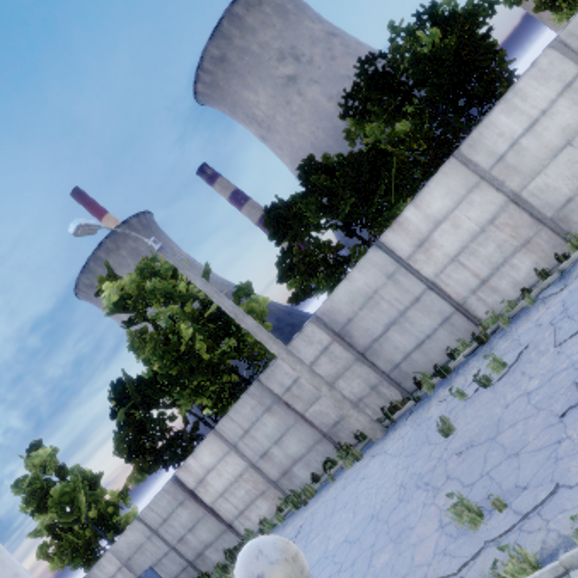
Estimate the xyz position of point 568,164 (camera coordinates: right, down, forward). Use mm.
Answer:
(6362, -2835, 14214)

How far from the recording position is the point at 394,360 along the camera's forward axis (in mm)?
16548

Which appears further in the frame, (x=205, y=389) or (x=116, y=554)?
(x=116, y=554)

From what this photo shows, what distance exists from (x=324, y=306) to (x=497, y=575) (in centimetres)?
1051

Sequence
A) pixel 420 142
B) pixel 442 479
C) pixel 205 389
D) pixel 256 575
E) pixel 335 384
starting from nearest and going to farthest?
1. pixel 256 575
2. pixel 442 479
3. pixel 335 384
4. pixel 205 389
5. pixel 420 142

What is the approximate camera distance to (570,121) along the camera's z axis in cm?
1399

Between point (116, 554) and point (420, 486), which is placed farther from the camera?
point (116, 554)

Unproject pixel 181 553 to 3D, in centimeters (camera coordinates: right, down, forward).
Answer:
(-439, 1069, 2088)

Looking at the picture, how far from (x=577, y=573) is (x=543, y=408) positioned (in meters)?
3.79

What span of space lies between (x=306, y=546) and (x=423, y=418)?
4.48 m

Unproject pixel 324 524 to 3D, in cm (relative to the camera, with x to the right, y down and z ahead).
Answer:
(85, 617, 1413)

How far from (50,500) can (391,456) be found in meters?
18.8

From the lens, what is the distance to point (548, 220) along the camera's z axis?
47.8ft

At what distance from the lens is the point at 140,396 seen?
2597 cm

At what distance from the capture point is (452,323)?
15.8m

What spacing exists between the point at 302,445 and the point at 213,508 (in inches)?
190

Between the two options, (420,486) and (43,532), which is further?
(43,532)

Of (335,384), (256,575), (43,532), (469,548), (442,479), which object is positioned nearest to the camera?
(256,575)

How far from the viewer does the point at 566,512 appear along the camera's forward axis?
23.1ft

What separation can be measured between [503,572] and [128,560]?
19.6 metres

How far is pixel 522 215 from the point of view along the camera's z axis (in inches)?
580

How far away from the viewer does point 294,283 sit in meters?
19.3

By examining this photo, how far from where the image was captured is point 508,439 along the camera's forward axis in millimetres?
9705
